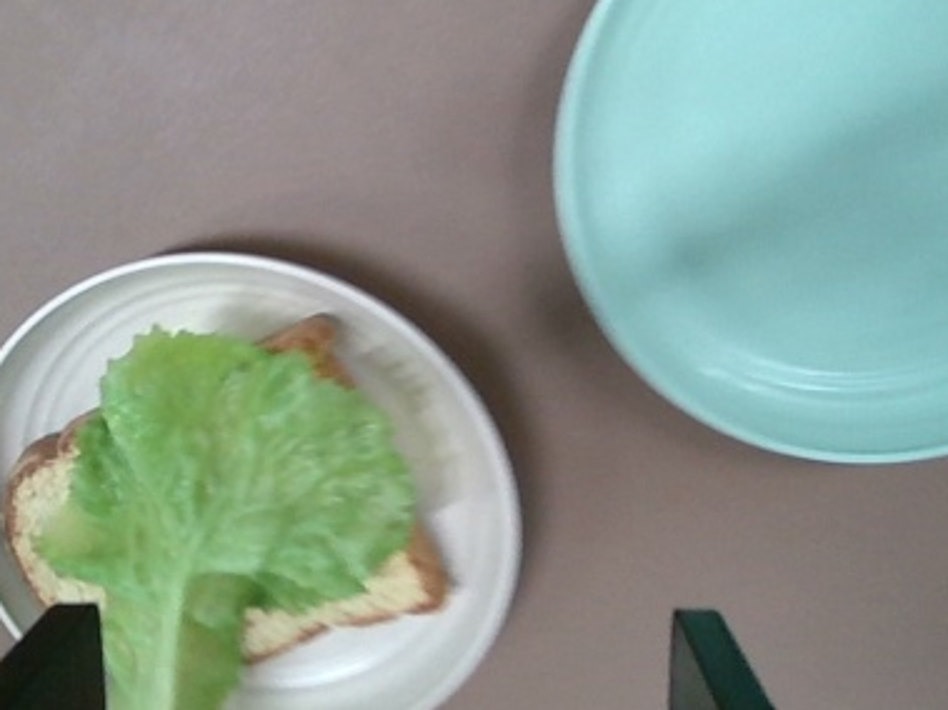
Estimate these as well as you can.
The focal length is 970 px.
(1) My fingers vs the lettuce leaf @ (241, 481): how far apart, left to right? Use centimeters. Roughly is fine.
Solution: Left: 6 centimeters
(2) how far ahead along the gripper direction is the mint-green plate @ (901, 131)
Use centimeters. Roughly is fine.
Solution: 15 centimeters
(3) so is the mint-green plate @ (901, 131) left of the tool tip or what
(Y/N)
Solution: N
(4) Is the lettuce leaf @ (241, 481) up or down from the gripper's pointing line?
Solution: Down
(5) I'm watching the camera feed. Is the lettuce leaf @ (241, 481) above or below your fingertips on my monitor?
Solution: Above
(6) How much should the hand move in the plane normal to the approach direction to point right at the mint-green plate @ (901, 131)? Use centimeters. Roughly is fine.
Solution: Right: 15 centimeters and up: 9 centimeters
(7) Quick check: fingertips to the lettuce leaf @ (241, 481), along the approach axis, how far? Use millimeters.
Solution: 146 millimeters
